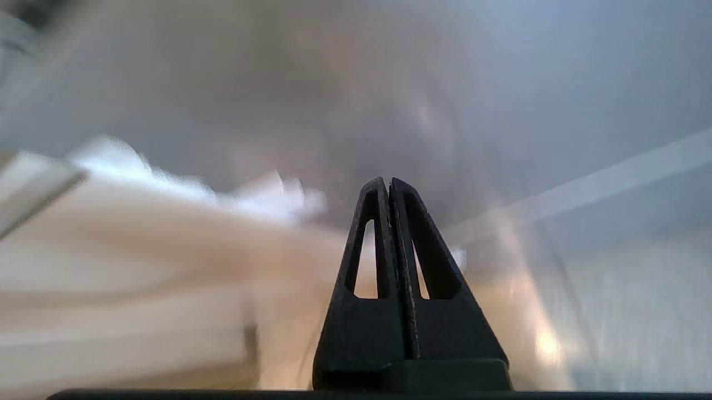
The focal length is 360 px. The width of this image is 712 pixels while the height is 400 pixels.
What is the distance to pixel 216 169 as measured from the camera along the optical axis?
320 mm

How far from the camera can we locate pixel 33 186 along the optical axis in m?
0.318
